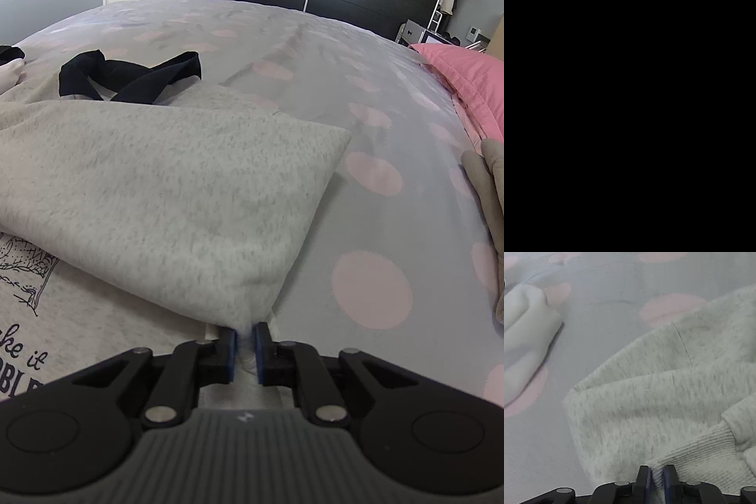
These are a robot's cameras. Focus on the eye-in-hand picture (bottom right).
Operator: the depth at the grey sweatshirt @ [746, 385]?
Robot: 16.7 centimetres
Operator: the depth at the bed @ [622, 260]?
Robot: 37.1 centimetres
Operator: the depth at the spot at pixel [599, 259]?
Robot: 38.7 centimetres
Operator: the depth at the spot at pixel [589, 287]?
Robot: 33.7 centimetres
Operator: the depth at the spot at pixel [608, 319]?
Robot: 28.5 centimetres
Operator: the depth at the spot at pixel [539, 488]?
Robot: 18.4 centimetres
